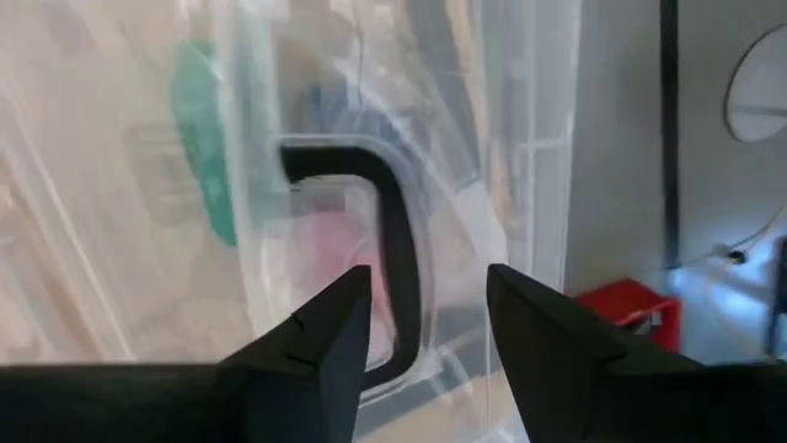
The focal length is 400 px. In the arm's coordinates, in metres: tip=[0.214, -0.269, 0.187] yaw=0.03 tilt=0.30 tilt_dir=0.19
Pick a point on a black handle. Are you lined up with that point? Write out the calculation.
Black handle: pixel (326, 160)
Going straight down, the gripper lands at: (326, 164)
Error right in the picture ≈ 0.000 m
Error up in the picture ≈ 0.003 m
Picture right, in the arm's axes = (cos(yaw), sin(yaw)) = (cos(0.03), sin(0.03)) = (1.000, 0.030)
Picture up, in the arm's axes = (-sin(yaw), cos(yaw)) = (-0.030, 1.000)
Move = error right * picture right + error up * picture up = 0.000 * (1.000, 0.030) + 0.003 * (-0.030, 1.000) = (0.000, 0.003) m
Target = tip + move = (0.214, -0.269) + (0.000, 0.003) = (0.214, -0.266) m
Distance to move = sqrt(0.000^2 + 0.003^2) = 0.003 m
Lined up (within 0.02 m)? 0.003 < 0.02, so yes
